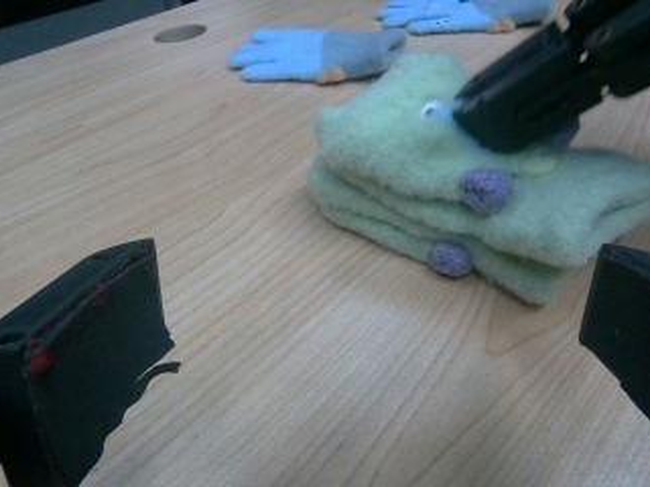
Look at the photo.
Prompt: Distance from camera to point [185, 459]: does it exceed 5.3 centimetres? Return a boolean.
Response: True

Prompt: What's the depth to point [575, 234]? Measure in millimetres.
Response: 126 millimetres or so.

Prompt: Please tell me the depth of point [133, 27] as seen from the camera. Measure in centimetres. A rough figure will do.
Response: About 45 centimetres from the camera.

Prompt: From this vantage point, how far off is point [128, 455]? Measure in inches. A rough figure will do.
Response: 5 inches from the camera.

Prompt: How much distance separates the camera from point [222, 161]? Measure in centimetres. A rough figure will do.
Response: 24 centimetres, roughly.

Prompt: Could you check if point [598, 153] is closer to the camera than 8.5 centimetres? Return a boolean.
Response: False

